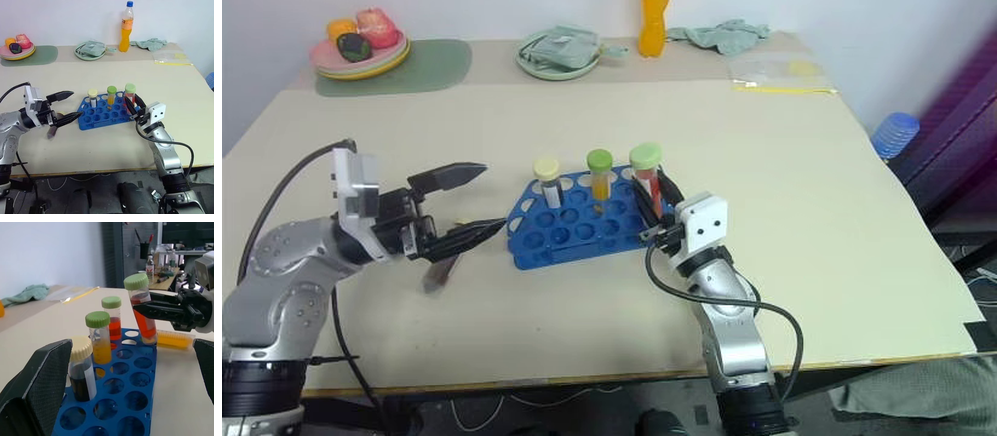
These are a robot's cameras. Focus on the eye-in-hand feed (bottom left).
What's the z-distance of the yellowish tube seen at (175, 339) from the camera in centimetres? 35.2
Is the camera more than 50 centimeters away from the green cap seen at (111, 302)? Write 1 for yes and 0 for no. 0
I'm trying to figure out if the spot at (65, 347) or the spot at (113, 322) is closer to the camera. Which? spot at (65, 347)
How do the spot at (181, 308) and the spot at (131, 391) compare, which is closer to the camera? spot at (131, 391)
